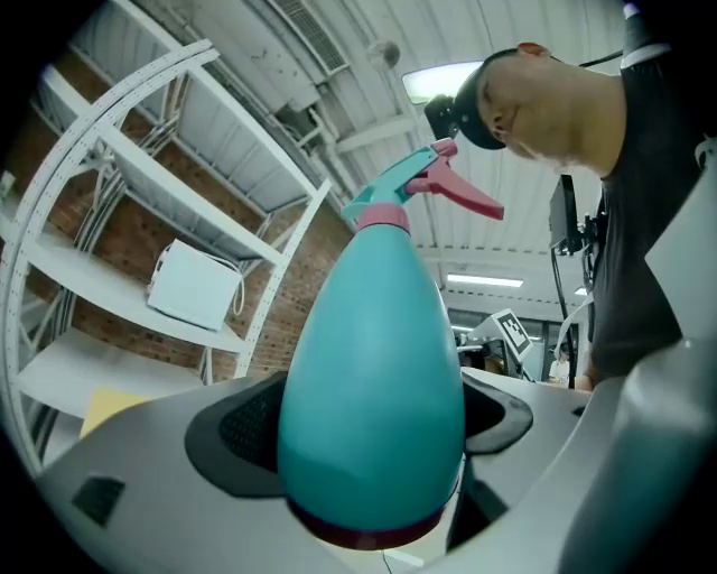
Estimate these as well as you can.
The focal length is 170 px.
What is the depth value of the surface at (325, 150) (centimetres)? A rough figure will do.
Close to 131 cm.
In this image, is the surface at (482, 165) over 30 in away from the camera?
Yes.
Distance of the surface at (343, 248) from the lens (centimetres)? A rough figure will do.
215 cm, roughly.
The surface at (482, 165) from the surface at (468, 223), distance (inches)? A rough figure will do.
Just about 32 in.
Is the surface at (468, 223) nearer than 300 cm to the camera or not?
Yes.
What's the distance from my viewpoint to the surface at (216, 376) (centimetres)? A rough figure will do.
Maybe 97 cm.
